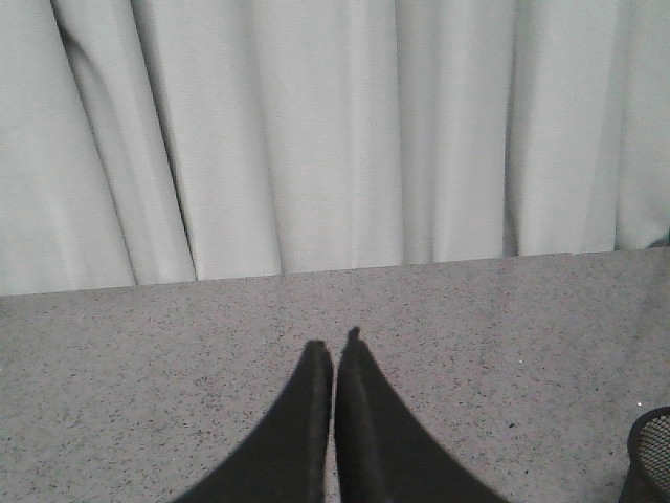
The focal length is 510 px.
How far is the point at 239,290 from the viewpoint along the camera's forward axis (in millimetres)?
613

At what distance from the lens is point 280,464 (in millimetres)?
68

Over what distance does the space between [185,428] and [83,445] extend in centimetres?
8.0

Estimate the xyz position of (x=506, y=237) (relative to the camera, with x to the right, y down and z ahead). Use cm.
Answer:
(22.6, 0.9, 68.7)

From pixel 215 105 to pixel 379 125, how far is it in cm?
17.9

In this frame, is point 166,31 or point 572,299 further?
point 572,299

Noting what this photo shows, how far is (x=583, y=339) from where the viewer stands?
52.0 cm

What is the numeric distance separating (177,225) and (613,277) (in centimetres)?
52.1

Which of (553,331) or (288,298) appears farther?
(288,298)

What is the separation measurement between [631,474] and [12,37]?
619 millimetres

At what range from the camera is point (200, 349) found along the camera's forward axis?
0.520 metres

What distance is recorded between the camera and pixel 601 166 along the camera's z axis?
2.059 feet

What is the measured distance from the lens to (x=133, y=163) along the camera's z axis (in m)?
0.567

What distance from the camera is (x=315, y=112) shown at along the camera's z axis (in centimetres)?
59.9

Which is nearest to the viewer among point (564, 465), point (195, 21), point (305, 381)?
point (305, 381)

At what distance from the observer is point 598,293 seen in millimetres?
592

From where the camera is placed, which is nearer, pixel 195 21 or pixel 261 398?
pixel 261 398

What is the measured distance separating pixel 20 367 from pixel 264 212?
0.290 m

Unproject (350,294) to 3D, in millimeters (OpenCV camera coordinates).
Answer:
(17, 75, 600)

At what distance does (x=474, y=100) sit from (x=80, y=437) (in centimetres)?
51.3

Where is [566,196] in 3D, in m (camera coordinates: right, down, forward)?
(0.286, -0.042, 0.643)

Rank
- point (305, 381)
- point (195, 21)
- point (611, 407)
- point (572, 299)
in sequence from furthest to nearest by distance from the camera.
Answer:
point (572, 299), point (195, 21), point (611, 407), point (305, 381)

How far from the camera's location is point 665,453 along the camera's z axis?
0.314 meters
